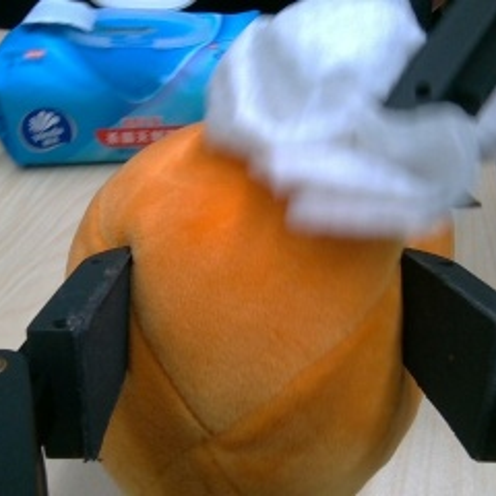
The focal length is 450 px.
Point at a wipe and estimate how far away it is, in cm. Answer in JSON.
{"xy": [368, 166], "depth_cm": 8.1}
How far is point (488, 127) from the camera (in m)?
0.105
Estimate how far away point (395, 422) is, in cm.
9.1
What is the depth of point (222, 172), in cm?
8.6
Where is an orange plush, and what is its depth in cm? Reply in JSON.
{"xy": [265, 408], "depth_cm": 8.2}
